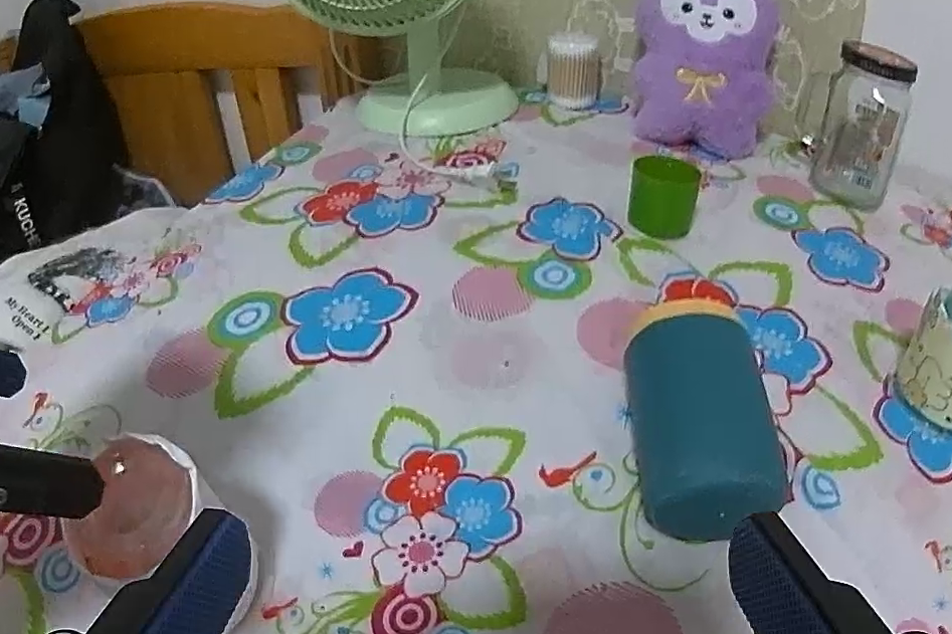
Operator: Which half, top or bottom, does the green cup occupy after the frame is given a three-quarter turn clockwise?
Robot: top
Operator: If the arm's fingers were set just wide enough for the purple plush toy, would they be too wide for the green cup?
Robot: yes
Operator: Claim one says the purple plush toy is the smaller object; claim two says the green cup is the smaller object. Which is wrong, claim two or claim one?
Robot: claim one
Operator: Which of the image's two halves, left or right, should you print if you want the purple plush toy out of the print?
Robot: left
